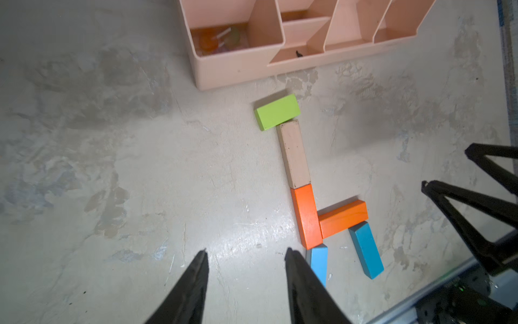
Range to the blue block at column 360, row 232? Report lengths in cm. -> 29.7 centimeters.
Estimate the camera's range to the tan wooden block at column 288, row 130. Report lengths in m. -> 0.256 meters.
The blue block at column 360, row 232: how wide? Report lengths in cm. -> 3.6 centimeters.
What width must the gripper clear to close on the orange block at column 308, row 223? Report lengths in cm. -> 3.2 centimeters.
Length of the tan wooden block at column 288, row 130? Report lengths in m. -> 0.090 meters.
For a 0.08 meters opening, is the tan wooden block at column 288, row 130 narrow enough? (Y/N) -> Y.
